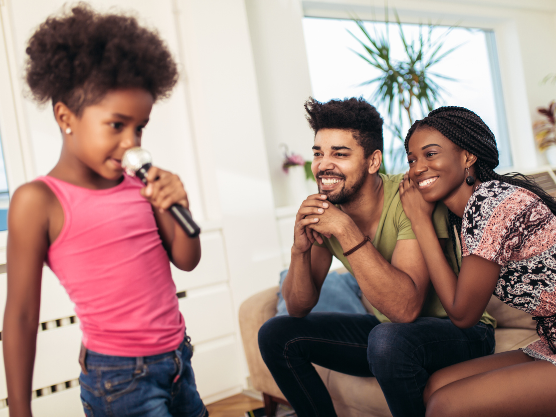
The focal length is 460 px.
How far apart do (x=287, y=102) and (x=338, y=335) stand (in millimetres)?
2072

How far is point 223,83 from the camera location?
8.92ft

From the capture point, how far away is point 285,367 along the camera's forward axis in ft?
5.29

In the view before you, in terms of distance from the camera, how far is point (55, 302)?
224 centimetres

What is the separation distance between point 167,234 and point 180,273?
1.57m

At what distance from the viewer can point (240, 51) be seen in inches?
110

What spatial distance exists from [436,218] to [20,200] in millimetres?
1143

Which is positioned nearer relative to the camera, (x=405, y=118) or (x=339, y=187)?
(x=339, y=187)

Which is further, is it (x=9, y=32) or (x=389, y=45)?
(x=389, y=45)

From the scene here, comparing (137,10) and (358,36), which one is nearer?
(137,10)

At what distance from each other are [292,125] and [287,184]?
0.44 metres

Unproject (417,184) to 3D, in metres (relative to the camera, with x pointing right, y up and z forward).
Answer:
(0.43, 0.07, 1.39)

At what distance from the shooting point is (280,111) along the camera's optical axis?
10.7 ft

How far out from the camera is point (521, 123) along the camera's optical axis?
4.99 m

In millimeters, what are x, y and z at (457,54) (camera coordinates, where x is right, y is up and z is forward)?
(1861, 1599, 4754)

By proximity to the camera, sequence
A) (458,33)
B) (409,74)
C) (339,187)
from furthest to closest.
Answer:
(458,33) → (409,74) → (339,187)

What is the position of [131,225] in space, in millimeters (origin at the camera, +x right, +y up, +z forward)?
(-270, -32, 852)

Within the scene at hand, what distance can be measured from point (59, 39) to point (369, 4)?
3.64 metres

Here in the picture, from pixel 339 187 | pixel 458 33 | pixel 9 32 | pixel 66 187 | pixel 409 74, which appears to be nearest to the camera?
pixel 66 187

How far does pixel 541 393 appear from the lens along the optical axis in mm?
1082

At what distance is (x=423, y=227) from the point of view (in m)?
1.37

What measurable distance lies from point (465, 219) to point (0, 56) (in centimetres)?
243

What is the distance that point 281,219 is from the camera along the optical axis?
115 inches
